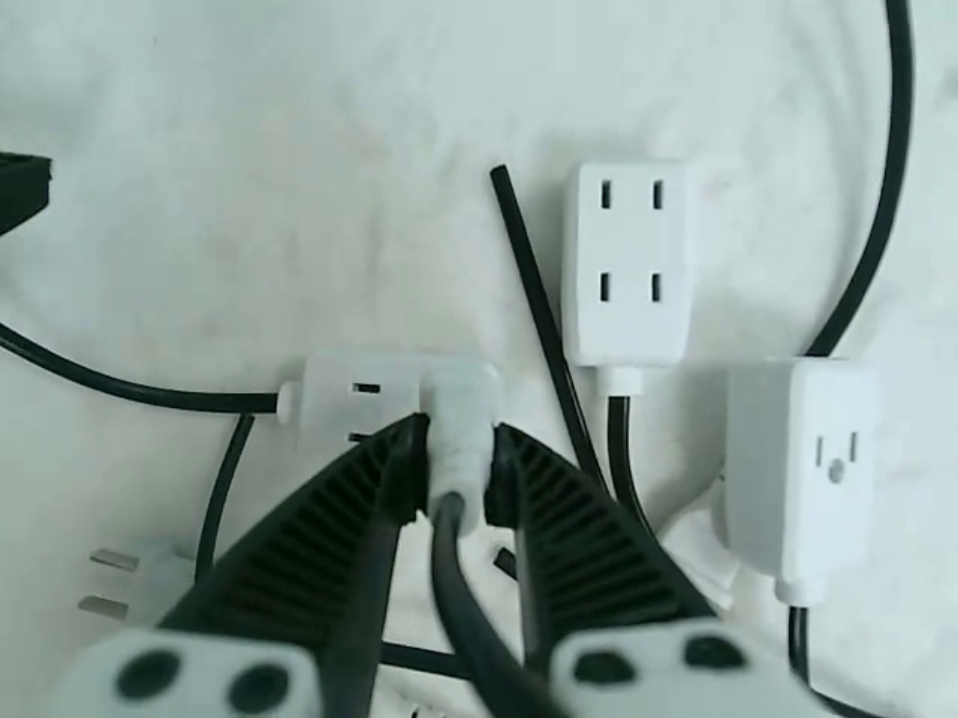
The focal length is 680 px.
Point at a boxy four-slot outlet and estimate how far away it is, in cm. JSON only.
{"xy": [629, 262], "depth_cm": 16.1}
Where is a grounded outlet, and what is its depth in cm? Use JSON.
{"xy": [801, 456], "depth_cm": 14.8}
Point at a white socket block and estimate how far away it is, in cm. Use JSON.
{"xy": [348, 401], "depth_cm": 18.7}
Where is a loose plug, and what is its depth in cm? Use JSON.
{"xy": [151, 575], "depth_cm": 18.5}
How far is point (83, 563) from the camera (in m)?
0.190
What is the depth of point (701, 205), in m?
0.182
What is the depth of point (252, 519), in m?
0.188
